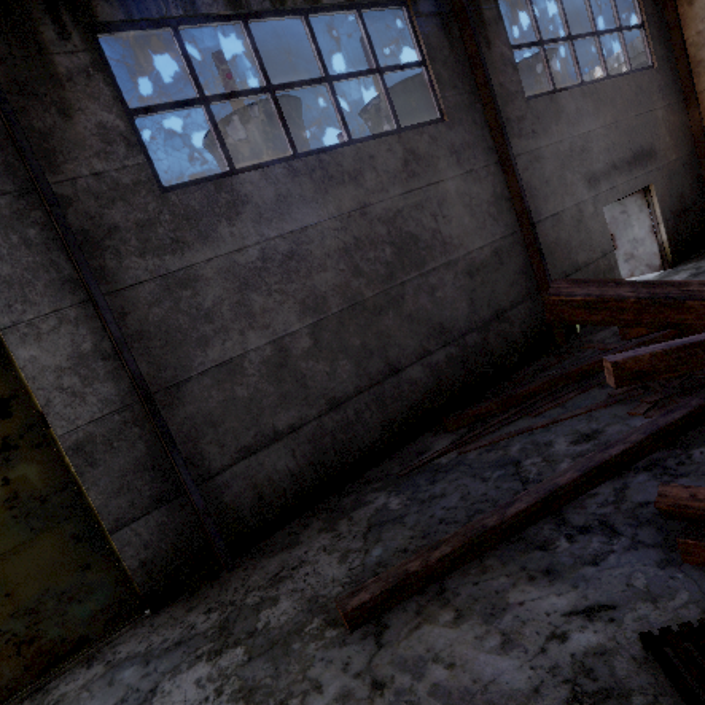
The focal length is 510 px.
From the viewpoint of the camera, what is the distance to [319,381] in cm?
768

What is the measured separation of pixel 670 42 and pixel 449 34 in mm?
8323

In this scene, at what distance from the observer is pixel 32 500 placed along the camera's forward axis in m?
5.60

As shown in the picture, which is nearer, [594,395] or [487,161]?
[594,395]

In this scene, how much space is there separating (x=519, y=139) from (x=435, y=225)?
3.11 m

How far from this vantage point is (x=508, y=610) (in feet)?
13.2

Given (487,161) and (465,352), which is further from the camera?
(487,161)

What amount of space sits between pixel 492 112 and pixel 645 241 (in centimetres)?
657

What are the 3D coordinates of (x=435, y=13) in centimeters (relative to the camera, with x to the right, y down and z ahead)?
(143, -596, 982)

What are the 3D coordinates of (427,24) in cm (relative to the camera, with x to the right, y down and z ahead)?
(127, -570, 968)

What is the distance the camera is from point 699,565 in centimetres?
380

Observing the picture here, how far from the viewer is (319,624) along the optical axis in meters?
4.66

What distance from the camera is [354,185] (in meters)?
8.42

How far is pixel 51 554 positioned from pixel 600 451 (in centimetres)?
635

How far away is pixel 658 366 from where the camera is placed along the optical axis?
4.50 m

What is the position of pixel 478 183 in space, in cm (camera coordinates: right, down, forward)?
(232, -309, 1005)

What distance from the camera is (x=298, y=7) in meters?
8.22

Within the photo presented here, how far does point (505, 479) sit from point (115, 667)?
4.93 meters

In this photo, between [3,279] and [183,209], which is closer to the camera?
[3,279]

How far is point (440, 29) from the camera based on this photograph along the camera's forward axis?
9846mm

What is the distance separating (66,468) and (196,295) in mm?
2708

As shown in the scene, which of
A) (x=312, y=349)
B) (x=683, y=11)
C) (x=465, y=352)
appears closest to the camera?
(x=312, y=349)

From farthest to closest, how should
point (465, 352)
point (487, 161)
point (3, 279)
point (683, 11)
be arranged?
point (683, 11) → point (487, 161) → point (465, 352) → point (3, 279)
